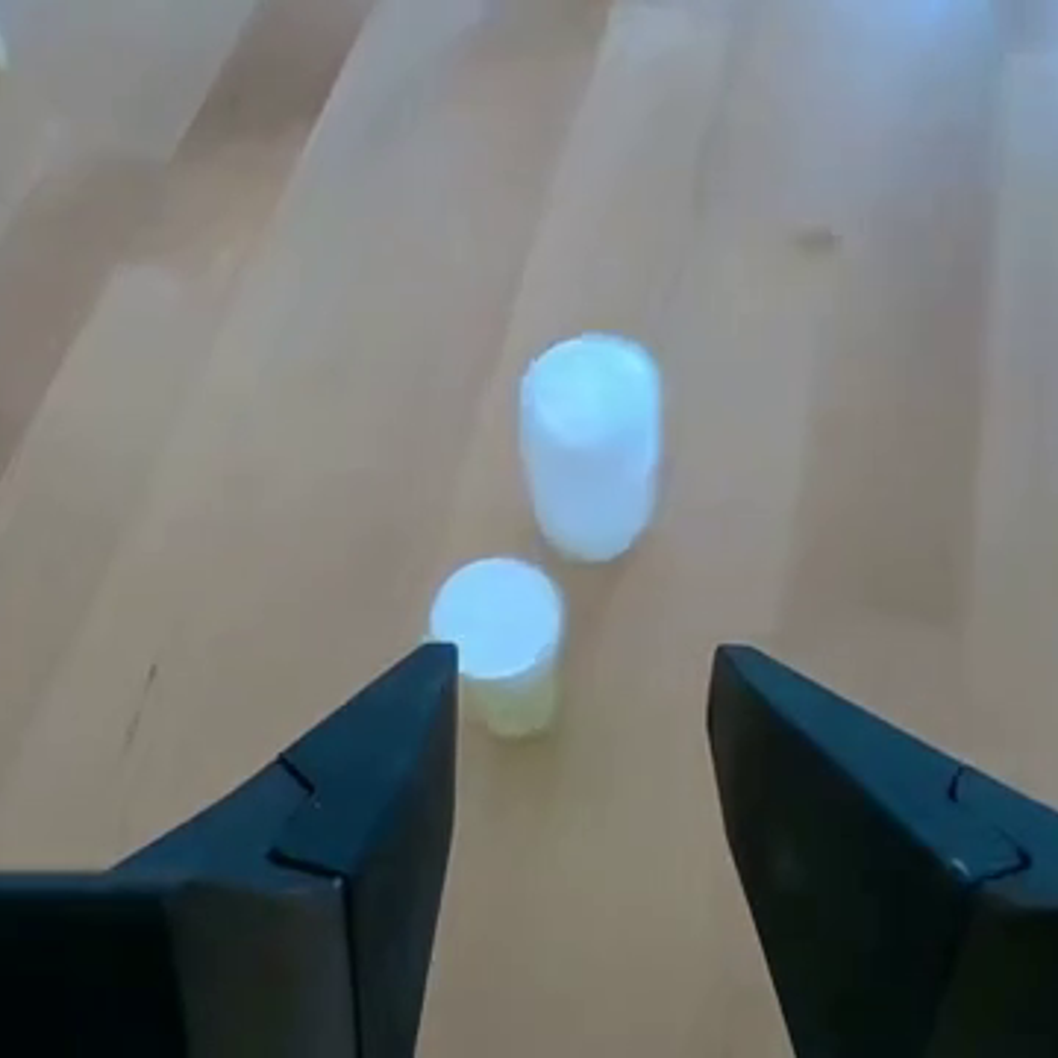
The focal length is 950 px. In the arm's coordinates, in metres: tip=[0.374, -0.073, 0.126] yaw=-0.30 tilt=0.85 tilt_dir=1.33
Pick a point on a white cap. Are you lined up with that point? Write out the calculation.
White cap: pixel (498, 615)
Where the gripper would land if it went straight down: (576, 890)
Offset right in the image ≈ -0.016 m
Offset up in the image ≈ 0.044 m
Image right, in the arm's axes = (cos(yaw), sin(yaw)) = (cos(-0.30), sin(-0.30)) = (0.955, -0.296)
Image up, in the arm's axes = (-sin(yaw), cos(yaw)) = (0.296, 0.955)
Move = offset right * image right + offset up * image up = -0.016 * (0.955, -0.296) + 0.044 * (0.296, 0.955) = (-0.002, 0.047) m
Goal = tip + move = (0.374, -0.073) + (-0.002, 0.047) = (0.372, -0.026) m
Length of the move = sqrt((-0.002)^2 + 0.047^2) = 0.047 m
Lined up (within 0.02 m)? 0.047 >= 0.02, so no
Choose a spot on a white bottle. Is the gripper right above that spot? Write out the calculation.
White bottle: pixel (589, 383)
Where the gripper would land if it went straight down: (576, 890)
Offset right in the image ≈ 0.006 m
Offset up in the image ≈ 0.099 m
Image right, in the arm's axes = (cos(yaw), sin(yaw)) = (cos(-0.30), sin(-0.30)) = (0.955, -0.296)
Image up, in the arm's axes = (-sin(yaw), cos(yaw)) = (0.296, 0.955)
Move = offset right * image right + offset up * image up = 0.006 * (0.955, -0.296) + 0.099 * (0.296, 0.955) = (0.035, 0.093) m
Goal = tip + move = (0.374, -0.073) + (0.035, 0.093) = (0.409, 0.020) m
Length of the move = sqrt(0.035^2 + 0.093^2) = 0.099 m
Lined up (within 0.02 m)? 0.099 >= 0.02, so no
